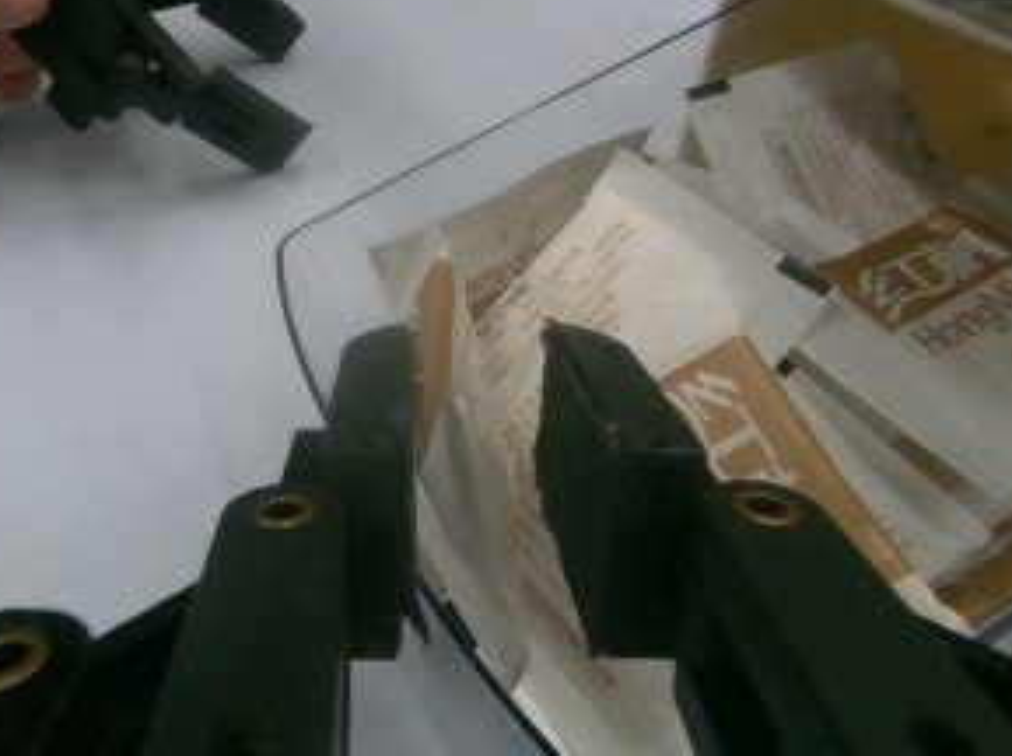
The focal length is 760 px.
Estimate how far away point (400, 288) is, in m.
0.168
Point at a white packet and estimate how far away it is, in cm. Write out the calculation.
Pixel: (810, 131)
Endpoints: (718, 191), (913, 113)
Size in pixels = √((913 − 718)² + (191 − 113)²) = 210 px
True size ≈ 4.7 cm
Depth = focal length × true size ÷ size in pixels = 760 × 4.7 ÷ 210 = 17.0 cm
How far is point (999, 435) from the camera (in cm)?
12.0
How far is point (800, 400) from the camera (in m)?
0.133
